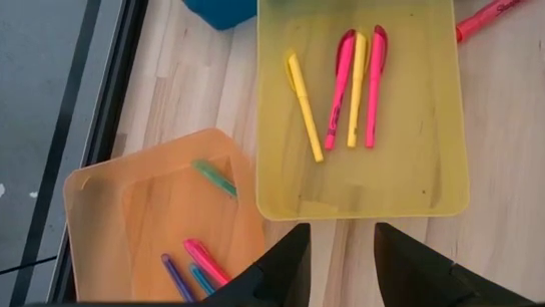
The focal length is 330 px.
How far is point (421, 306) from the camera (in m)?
0.070
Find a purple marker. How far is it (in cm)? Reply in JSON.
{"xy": [182, 286], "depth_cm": 36.0}
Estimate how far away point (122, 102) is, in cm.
41.1
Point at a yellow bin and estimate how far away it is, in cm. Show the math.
Pixel: (403, 179)
Endpoints: (258, 109), (461, 109)
Size in pixels = 461 - 258 = 203 px
Physical size ≈ 21.3 cm
Depth = focal length × physical size / size in pixels = 330 × 21.3 / 203 = 34.6 cm
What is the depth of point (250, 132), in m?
0.380
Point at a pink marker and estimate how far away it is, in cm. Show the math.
Pixel: (380, 38)
Endpoints: (366, 147), (382, 28)
Size in pixels = √((382 - 366)² + (147 - 28)²) = 120 px
Physical size ≈ 13.5 cm
Depth = focal length × physical size / size in pixels = 330 × 13.5 / 120 = 37.1 cm
